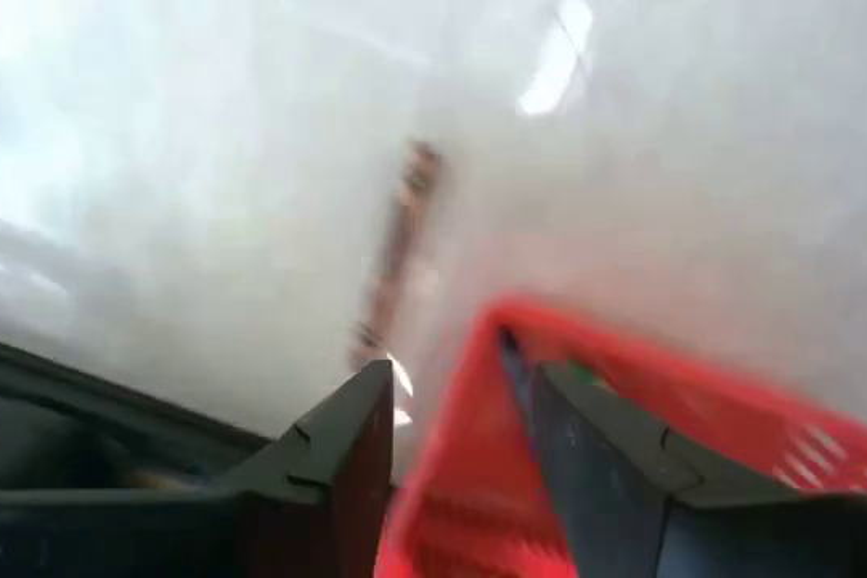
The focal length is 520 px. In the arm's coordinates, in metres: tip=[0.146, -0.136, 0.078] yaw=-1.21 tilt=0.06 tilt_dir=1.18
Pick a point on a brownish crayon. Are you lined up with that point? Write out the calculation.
Brownish crayon: pixel (400, 241)
Spot straight below the gripper: (455, 269)
Gap right in the picture ≈ -0.021 m
Gap up in the picture ≈ 0.010 m
Picture right, in the arm's axes = (cos(yaw), sin(yaw)) = (cos(-1.21), sin(-1.21)) = (0.353, -0.936)
Picture up, in the arm's axes = (-sin(yaw), cos(yaw)) = (0.936, 0.353)
Move = gap right × picture right + gap up × picture up = -0.021 × (0.353, -0.936) + 0.010 × (0.936, 0.353) = (0.002, 0.023) m
New position = tip + move = (0.146, -0.136) + (0.002, 0.023) = (0.148, -0.113) m
Length of the move = √(0.002² + 0.023²) = 0.023 m
Lined up (within 0.02 m)? 0.023 ≥ 0.02, so no
